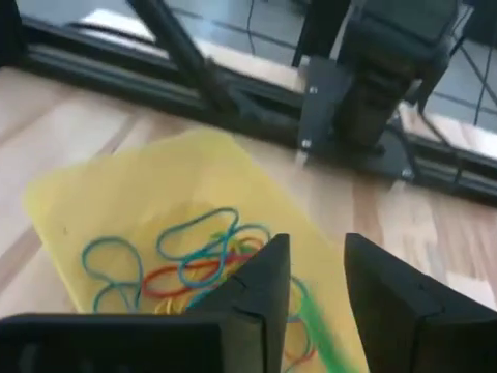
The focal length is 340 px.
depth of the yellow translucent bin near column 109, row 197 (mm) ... 212
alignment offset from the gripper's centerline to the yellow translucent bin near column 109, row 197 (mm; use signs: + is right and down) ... (-123, 24)
